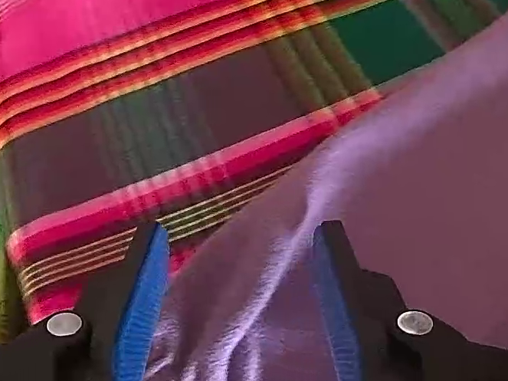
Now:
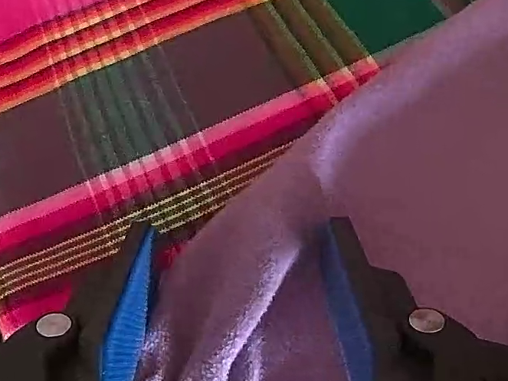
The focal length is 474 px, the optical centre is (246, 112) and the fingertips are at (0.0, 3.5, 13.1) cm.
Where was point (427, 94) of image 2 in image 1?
[425, 120]
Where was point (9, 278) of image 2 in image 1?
[43, 272]
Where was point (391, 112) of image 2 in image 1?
[391, 134]
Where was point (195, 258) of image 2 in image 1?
[202, 262]
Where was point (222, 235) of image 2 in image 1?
[228, 242]
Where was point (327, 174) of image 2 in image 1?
[327, 188]
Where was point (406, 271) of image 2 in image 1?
[396, 275]
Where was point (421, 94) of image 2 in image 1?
[419, 120]
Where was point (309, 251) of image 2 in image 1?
[306, 256]
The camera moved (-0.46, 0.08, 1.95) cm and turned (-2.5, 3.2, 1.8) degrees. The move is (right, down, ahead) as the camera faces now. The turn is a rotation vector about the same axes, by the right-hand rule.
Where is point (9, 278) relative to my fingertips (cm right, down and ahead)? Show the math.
Same point in image 1: (43, 272)
Lens distortion: too large to triangulate
Estimated depth ≈ 12.2 cm
Right of the camera ≈ -7.1 cm
Down from the camera ≈ 4.9 cm
Offset = (right, down, depth) - fingertips = (-7.1, 4.9, 12.2) - (0.0, 3.5, 13.1) = (-7.1, 1.4, -0.9) cm
Would the fingertips close on that exact spot? no
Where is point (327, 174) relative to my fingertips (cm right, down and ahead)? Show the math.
Same point in image 1: (327, 188)
Lens distortion: small
Without the rotation = (327, 188) rotated by (2.5, -3.2, -1.8) degrees = (302, 164)
Shift in x = 302 - 327 = -25 px
Pixels from centre = 302 - 246 = 56 px
Depth = (focal length · move right - pixels from centre · move ahead) / shift = (474 · (-0.46) - 56 · 1.95) / (-25) = (-218.04 - 109.2) / (-25) = -327.24 / (-25) = 13.1 cm
Right of the camera = (x - centre x) · depth / focal length = (327 - 246) · 13.1 / 474 = 2.2 cm
Down from the camera = (y - centre y) · depth / focal length = (174 - 112) · 13.1 / 474 = 1.7 cm
Offset = (right, down, depth) - fingertips = (2.2, 1.7, 13.1) - (0.0, 3.5, 13.1) = (2.2, -1.8, 0.0) cm
Would the fingertips close on that exact spot? maybe
